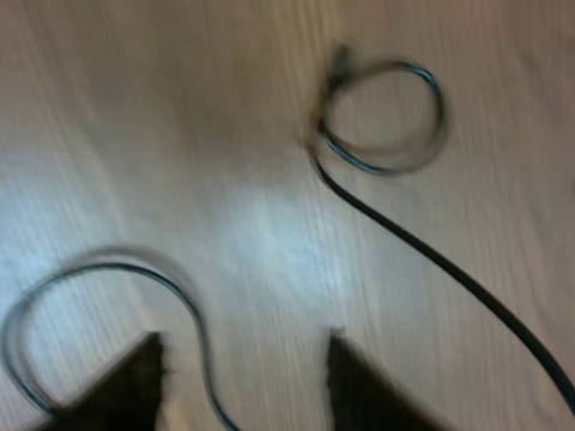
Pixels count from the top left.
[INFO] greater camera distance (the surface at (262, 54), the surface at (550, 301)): the surface at (550, 301)
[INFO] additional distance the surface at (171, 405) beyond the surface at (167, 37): 5.6 centimeters
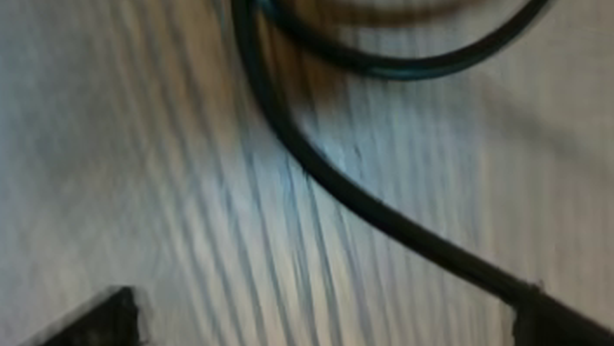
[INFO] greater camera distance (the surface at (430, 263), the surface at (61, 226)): the surface at (430, 263)
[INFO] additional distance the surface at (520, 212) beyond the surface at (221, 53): 3.9 centimeters
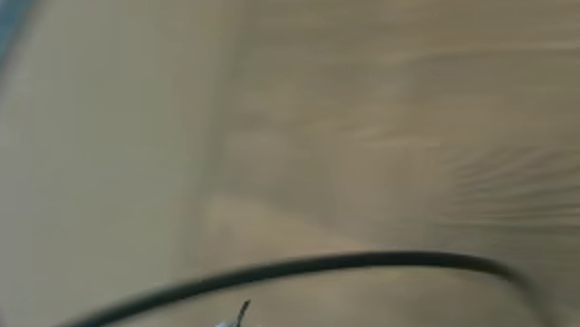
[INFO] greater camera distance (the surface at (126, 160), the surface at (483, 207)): the surface at (126, 160)
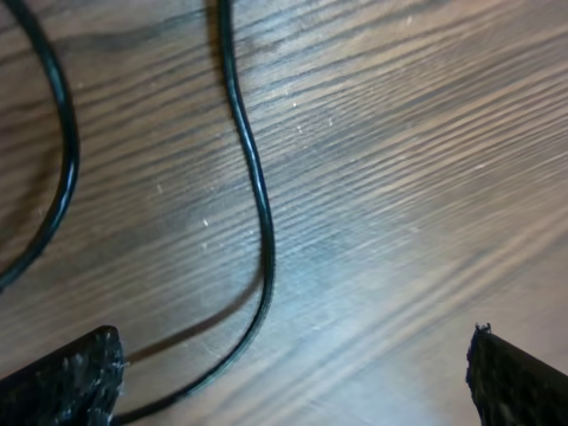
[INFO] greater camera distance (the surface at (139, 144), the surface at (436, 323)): the surface at (436, 323)
